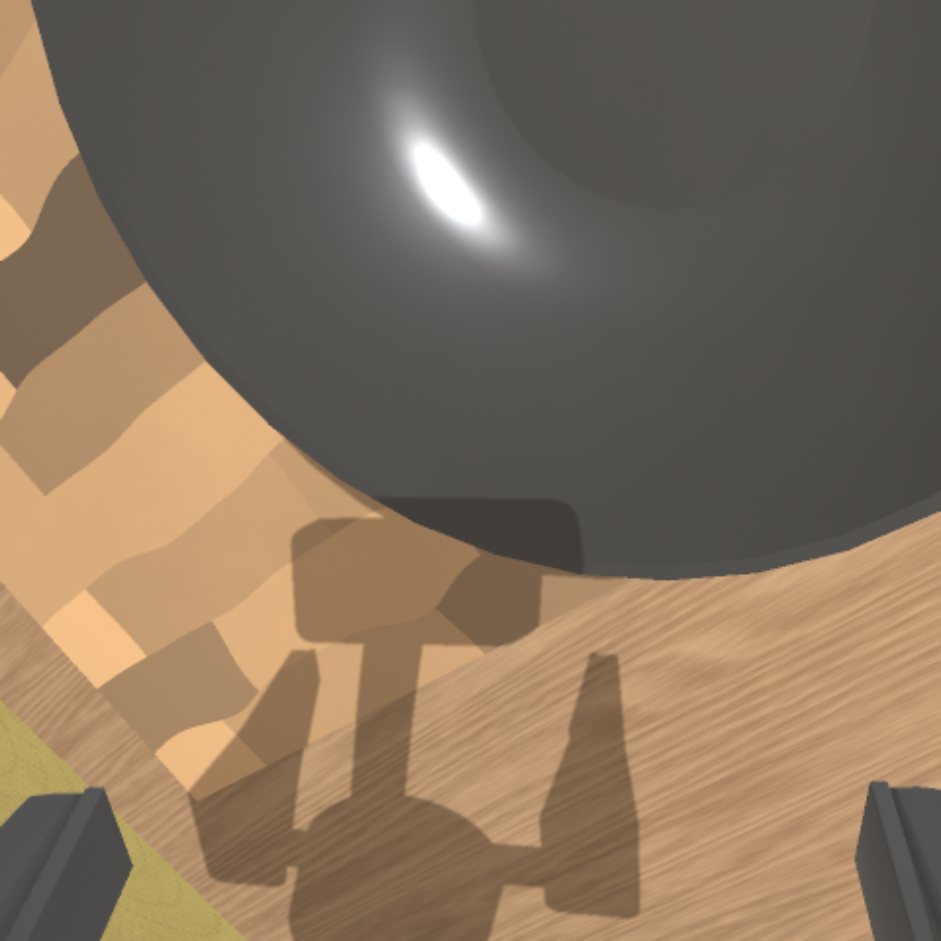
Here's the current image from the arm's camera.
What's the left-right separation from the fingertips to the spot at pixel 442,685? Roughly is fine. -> 4 centimeters left
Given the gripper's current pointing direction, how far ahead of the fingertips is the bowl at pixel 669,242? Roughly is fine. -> 15 centimeters
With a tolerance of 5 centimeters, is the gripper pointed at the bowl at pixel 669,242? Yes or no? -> yes
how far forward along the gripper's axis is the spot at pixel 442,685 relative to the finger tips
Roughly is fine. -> 16 centimeters
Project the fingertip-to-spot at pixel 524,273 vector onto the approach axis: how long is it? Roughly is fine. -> 15 centimeters
